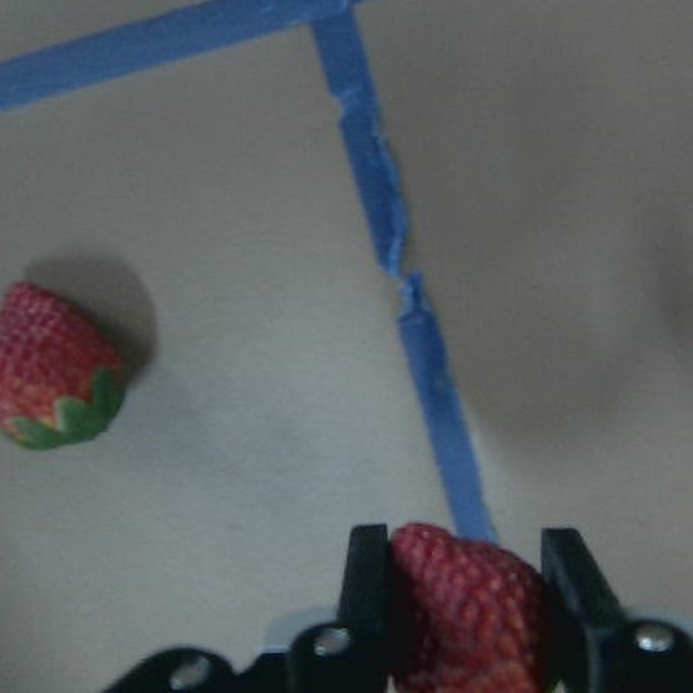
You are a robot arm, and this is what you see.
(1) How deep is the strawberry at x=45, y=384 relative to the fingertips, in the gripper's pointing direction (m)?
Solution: 0.007 m
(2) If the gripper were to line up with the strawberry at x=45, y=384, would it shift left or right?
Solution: left
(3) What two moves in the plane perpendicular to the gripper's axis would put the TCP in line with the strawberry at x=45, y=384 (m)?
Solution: 0.089 m left and 0.039 m up
